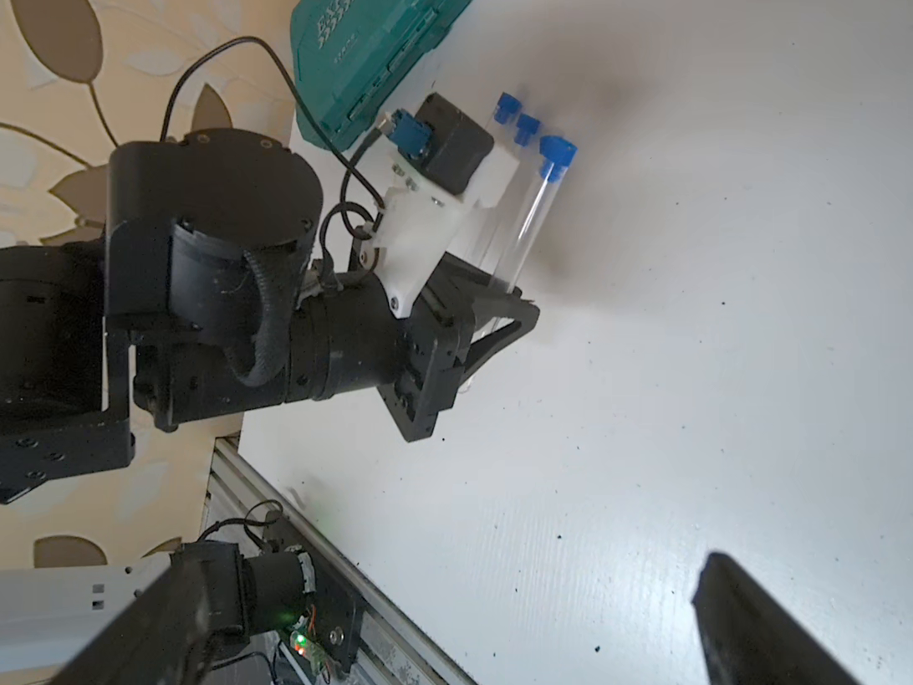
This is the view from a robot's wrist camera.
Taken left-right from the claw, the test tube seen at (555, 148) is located 7.8cm right.
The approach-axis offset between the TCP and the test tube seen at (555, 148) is 32.2cm.
